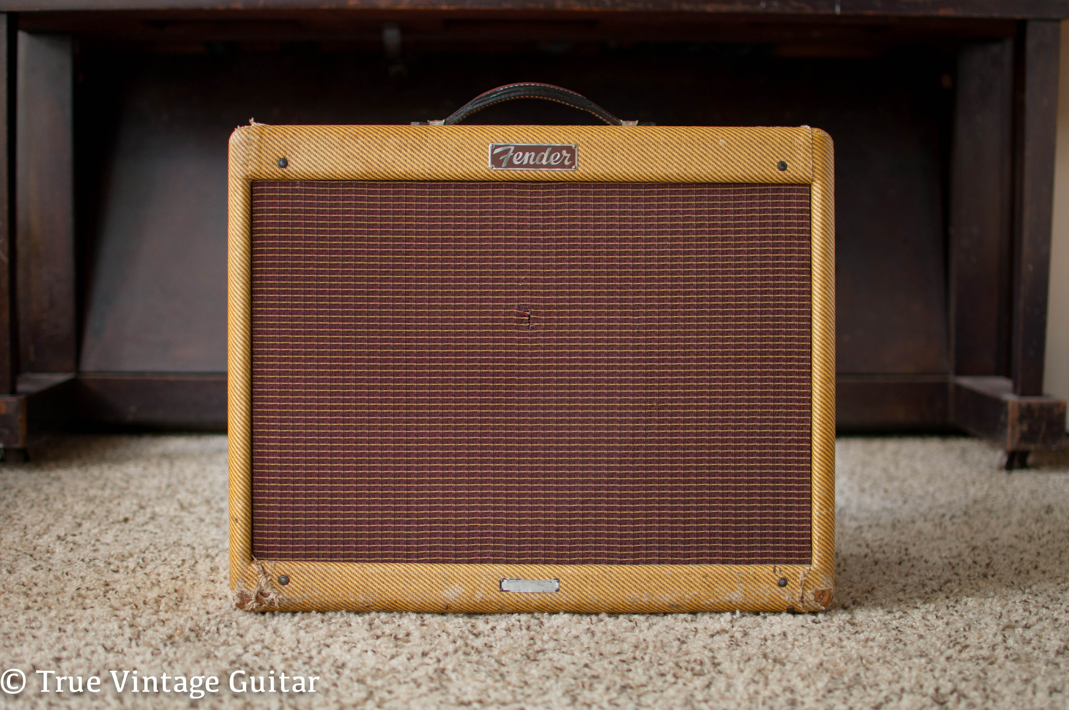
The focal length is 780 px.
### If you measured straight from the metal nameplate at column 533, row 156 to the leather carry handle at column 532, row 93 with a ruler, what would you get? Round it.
6 centimetres.

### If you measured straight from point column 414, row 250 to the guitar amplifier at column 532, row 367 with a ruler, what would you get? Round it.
14 centimetres.

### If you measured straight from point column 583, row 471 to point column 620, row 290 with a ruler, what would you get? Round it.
16 centimetres.

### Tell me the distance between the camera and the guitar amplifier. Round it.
66 centimetres.

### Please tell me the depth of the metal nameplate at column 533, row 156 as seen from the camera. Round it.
65 centimetres.

